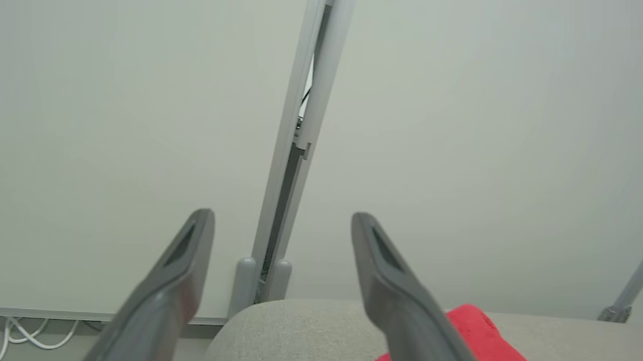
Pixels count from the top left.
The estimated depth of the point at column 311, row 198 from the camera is 0.705m.
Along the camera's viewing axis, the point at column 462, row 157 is 0.767m out.
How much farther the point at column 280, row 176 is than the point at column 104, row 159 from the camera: 0.108m.
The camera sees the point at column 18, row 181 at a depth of 0.530m.
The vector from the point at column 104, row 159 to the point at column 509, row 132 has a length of 0.795m.
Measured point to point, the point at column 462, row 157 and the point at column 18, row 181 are 0.837m apart.
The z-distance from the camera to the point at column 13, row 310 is 0.595m.
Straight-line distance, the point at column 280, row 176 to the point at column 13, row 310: 0.589m.
